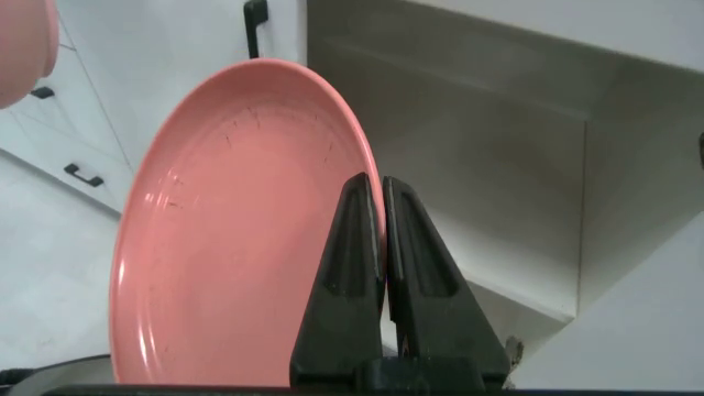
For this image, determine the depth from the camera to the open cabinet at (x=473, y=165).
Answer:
I'd say 651 millimetres.
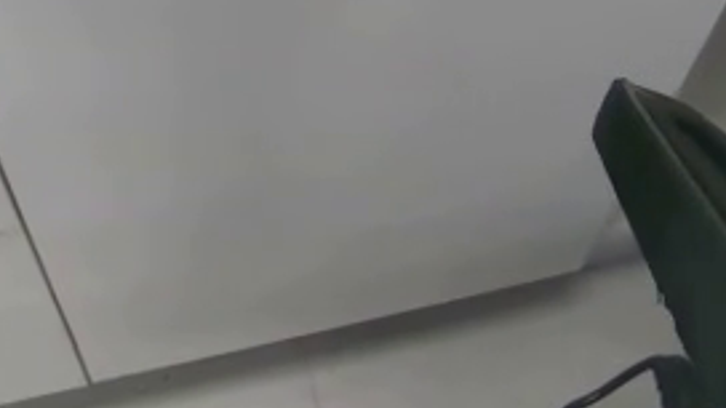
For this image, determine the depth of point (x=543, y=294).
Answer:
I'd say 829 millimetres.
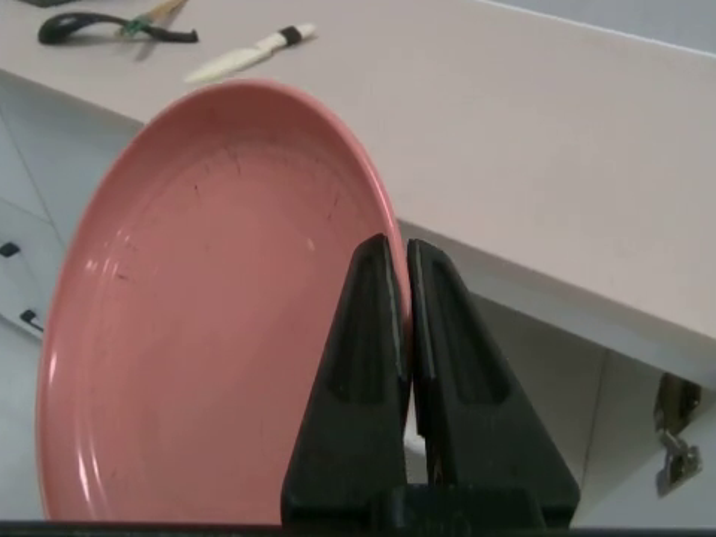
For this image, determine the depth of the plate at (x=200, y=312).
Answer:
I'd say 181 millimetres.
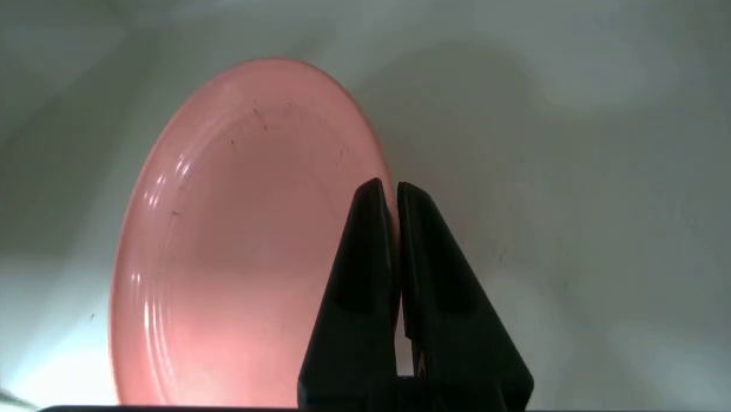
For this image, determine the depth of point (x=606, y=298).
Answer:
I'd say 156 millimetres.
